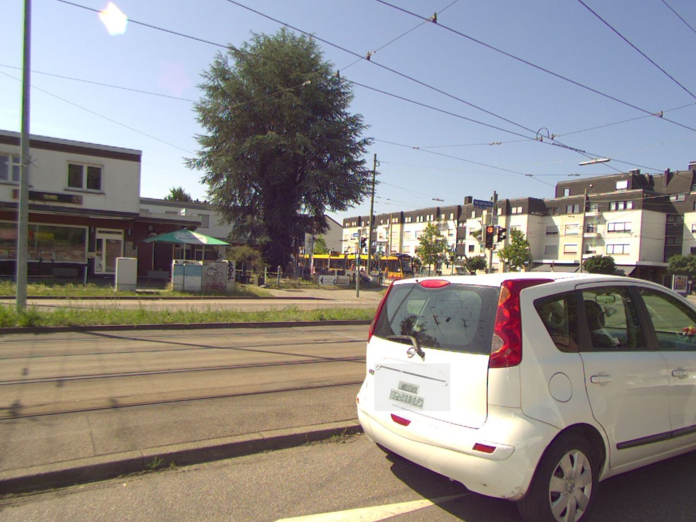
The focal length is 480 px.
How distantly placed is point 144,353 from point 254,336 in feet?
8.23

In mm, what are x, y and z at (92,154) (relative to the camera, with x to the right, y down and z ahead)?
(-13316, -5310, 24649)

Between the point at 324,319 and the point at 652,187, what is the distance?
230 feet

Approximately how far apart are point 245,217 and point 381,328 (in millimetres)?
32174

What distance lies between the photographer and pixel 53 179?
23.7 metres

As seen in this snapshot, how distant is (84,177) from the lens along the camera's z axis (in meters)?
24.7

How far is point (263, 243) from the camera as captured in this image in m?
38.2

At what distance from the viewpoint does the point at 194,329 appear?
32.8 ft

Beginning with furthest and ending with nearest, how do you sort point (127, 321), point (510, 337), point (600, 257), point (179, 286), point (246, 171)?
1. point (600, 257)
2. point (246, 171)
3. point (179, 286)
4. point (127, 321)
5. point (510, 337)

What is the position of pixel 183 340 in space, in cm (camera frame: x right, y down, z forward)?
(-300, 139, 861)

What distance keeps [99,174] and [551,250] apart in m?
64.4

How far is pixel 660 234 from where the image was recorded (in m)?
66.7

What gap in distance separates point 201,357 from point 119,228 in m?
23.0

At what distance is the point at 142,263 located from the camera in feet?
95.4

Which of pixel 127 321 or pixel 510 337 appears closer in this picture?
pixel 510 337

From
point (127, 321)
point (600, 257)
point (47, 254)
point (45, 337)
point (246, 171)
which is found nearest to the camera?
point (45, 337)

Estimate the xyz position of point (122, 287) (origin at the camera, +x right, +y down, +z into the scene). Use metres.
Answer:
(-9.65, 1.09, 20.14)

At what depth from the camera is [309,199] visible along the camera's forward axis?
1406 inches

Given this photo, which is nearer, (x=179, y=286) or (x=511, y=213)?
(x=179, y=286)

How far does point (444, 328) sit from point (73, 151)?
2590 cm

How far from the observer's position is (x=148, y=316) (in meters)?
10.2

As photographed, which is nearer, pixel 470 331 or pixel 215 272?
pixel 470 331

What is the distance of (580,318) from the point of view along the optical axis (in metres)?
3.79
